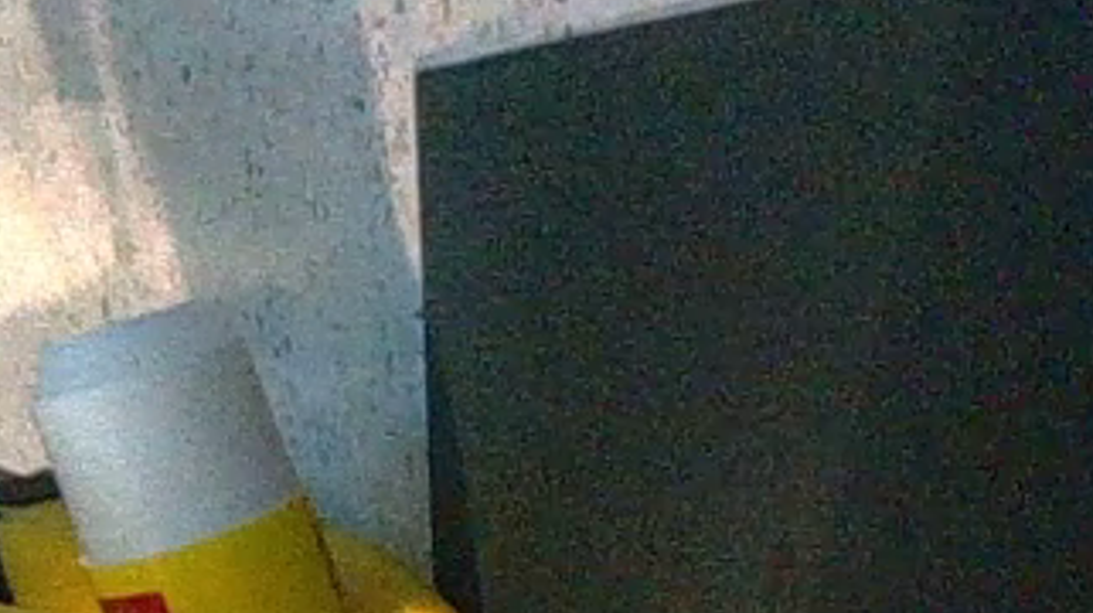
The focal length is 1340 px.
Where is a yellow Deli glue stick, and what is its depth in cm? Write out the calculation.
Pixel: (182, 492)
Endpoints: (84, 553), (297, 482)
Span in the image = √((297 - 84)² + (553 - 482)²) = 225 px
Actual span ≈ 2.3 cm
Distance from the camera = focal length · actual span / span in the image = 1340 · 2.3 / 225 = 13.7 cm
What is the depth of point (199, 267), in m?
0.223
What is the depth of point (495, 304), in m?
0.157
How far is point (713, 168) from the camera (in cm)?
12.5
